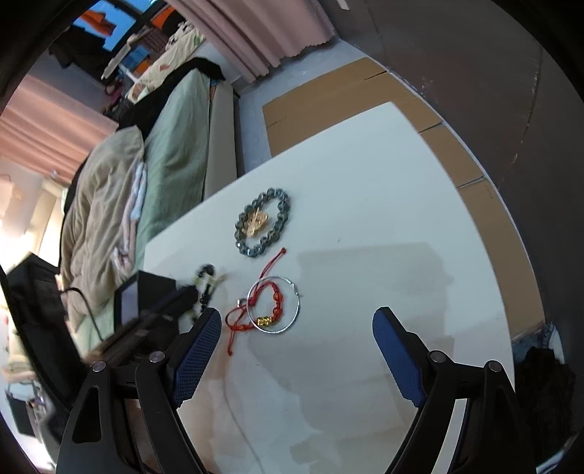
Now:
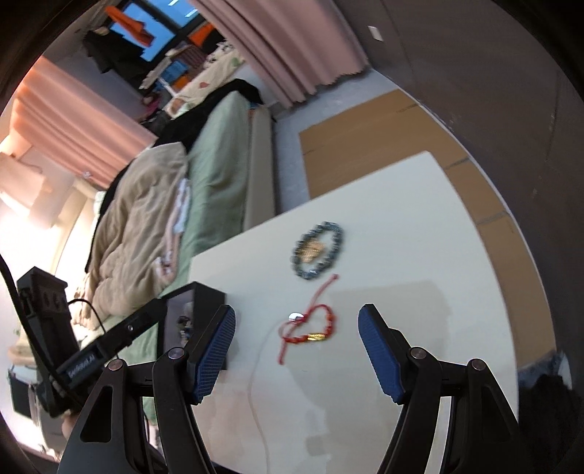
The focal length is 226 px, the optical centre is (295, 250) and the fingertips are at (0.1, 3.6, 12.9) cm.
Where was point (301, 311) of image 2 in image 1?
[248, 294]
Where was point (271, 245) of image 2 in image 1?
[216, 222]
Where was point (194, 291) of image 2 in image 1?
[138, 280]
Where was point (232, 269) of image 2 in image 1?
[180, 253]
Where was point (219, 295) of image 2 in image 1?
[167, 283]
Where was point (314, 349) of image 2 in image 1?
[264, 335]
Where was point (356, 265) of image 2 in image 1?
[304, 233]
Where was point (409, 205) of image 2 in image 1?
[367, 159]
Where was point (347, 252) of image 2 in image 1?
[295, 220]
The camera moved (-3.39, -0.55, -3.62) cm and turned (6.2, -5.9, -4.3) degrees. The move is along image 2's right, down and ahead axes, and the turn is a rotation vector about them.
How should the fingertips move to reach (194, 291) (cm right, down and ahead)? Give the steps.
In image 1: (138, 280)
Lens distortion: too large to triangulate
Estimated depth ≈ 27.0 cm
Right of the camera ≈ -13.1 cm
Down from the camera ≈ 5.3 cm
Offset = (right, down, depth) - fingertips = (-13.1, 5.3, 27.0) - (0.1, 3.6, 12.9) = (-13.2, 1.7, 14.1) cm
Between the fingers? no
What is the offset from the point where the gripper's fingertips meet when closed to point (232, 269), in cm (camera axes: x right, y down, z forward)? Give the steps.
In image 1: (180, 253)
Lens distortion: too large to triangulate
Estimated depth ≈ 33.3 cm
Right of the camera ≈ -9.5 cm
Down from the camera ≈ 2.9 cm
Offset = (right, down, depth) - fingertips = (-9.5, 2.9, 33.3) - (0.1, 3.6, 12.9) = (-9.6, -0.7, 20.4) cm
Between the fingers? no
